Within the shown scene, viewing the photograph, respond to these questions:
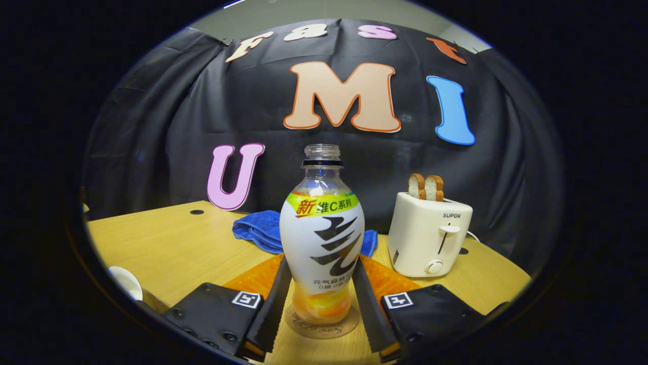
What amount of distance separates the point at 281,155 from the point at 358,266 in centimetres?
47.3

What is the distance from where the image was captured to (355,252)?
0.320 ft

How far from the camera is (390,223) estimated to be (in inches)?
17.25

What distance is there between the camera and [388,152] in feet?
1.376

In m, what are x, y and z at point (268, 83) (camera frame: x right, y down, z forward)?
(-0.223, -0.458, 0.482)

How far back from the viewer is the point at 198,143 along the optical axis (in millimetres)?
581

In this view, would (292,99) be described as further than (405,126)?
Yes

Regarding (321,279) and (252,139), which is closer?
(321,279)

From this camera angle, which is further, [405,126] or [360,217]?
[405,126]

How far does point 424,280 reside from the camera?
0.687ft

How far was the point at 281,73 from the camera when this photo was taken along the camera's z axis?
0.463 metres

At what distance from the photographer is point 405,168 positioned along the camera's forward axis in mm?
412

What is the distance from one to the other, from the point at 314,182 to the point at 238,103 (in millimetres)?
688

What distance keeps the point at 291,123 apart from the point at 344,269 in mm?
501

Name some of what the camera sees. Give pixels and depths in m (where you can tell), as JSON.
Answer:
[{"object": "teacup", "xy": [126, 283]}, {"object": "water bottle", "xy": [321, 238]}, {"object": "wooden table", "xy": [167, 243]}, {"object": "folded blue towel", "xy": [258, 230], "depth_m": 0.338}, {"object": "cream toaster", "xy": [429, 235], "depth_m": 0.200}, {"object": "round coaster", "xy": [323, 331]}]

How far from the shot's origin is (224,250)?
267mm

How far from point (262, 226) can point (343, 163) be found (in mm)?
295

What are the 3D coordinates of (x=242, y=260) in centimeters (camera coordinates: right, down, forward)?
(-15.8, 16.2, 25.1)
